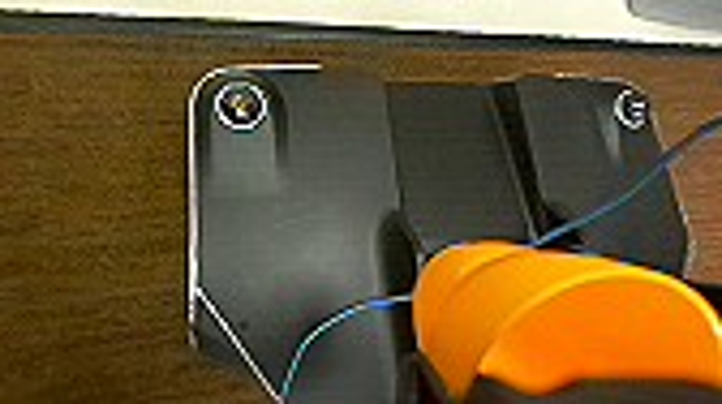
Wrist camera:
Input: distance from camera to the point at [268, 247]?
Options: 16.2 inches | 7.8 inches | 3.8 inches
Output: 16.2 inches
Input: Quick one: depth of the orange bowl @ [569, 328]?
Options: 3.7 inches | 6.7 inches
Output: 6.7 inches
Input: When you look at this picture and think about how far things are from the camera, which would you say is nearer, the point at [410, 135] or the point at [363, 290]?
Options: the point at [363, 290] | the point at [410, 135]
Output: the point at [363, 290]
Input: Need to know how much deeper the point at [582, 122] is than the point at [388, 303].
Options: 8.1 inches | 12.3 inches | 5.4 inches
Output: 5.4 inches
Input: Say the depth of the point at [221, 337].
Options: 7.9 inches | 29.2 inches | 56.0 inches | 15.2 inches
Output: 15.2 inches
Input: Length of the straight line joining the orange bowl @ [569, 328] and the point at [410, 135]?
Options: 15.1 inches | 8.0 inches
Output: 15.1 inches
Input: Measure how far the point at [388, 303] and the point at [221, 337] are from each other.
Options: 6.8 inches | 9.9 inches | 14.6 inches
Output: 6.8 inches
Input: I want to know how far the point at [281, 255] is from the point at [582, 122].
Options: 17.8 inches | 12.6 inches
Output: 17.8 inches
